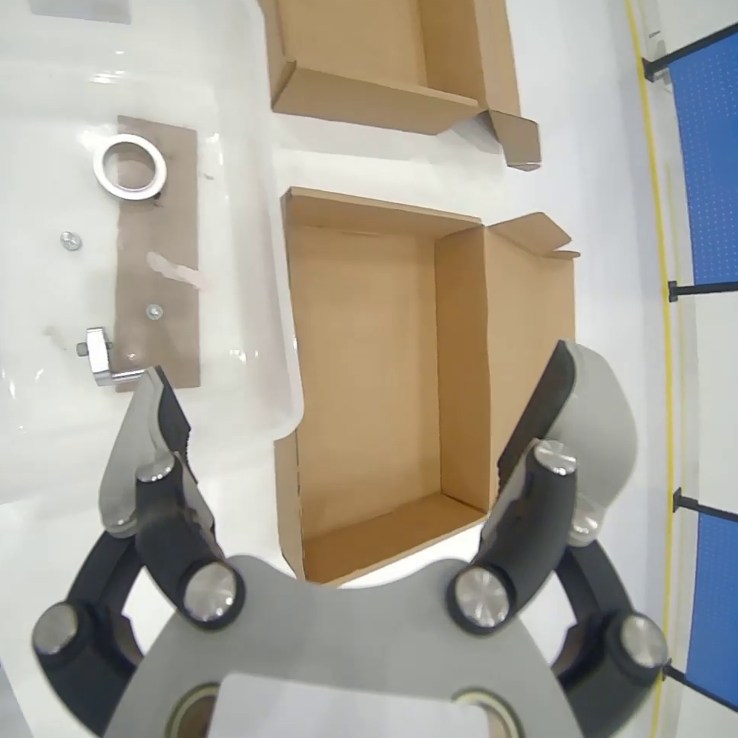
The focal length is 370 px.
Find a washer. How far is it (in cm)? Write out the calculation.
Pixel: (147, 192)
Edges: (129, 134), (129, 200)
Apparent span = 200 - 134 = 66 px
Real span ≈ 4.9 cm
Depth = focal length · real span / apparent span = 370 · 4.9 / 66 = 27.5 cm
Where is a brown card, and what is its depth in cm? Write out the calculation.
Pixel: (157, 231)
Edges: (118, 251), (197, 251)
Apparent span = 197 - 118 = 79 px
Real span ≈ 5.9 cm
Depth = focal length · real span / apparent span = 370 · 5.9 / 79 = 27.6 cm
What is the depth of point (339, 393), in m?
0.369
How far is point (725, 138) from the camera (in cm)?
208.2
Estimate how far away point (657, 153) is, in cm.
236.5
